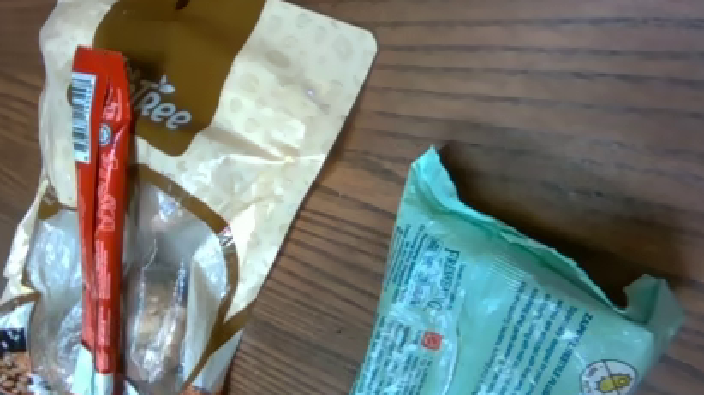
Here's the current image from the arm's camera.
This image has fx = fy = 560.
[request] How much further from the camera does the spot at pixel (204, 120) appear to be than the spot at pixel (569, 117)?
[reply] roughly 29 millimetres
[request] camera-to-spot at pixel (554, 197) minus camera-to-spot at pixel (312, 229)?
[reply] roughly -37 millimetres
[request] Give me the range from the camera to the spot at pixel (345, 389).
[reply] roughly 203 millimetres
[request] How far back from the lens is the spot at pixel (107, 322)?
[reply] roughly 204 millimetres
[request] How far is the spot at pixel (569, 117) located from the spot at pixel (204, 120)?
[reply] roughly 114 millimetres
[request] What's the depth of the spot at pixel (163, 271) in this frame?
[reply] roughly 204 millimetres
